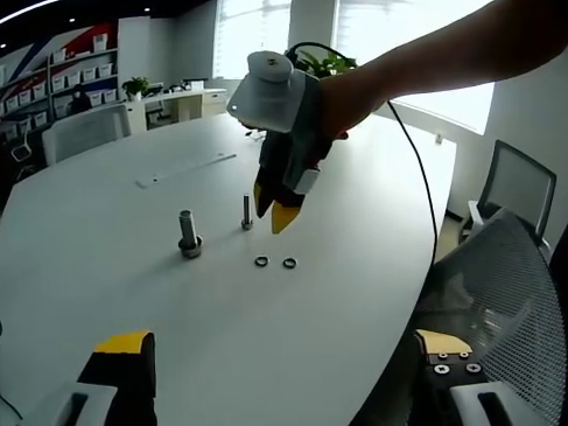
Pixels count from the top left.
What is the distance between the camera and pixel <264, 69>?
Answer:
188 mm or so.
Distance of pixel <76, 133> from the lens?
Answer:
Its depth is about 757 mm.
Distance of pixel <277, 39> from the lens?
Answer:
The camera is 2902 mm from pixel <277, 39>.
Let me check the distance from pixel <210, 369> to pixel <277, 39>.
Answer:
Approximately 3782 mm.
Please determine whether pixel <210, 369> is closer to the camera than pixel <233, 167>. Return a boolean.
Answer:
True
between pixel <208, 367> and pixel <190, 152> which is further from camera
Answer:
I'd go with pixel <190, 152>.
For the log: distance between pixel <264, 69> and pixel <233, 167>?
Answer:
Straight line: 457 mm.
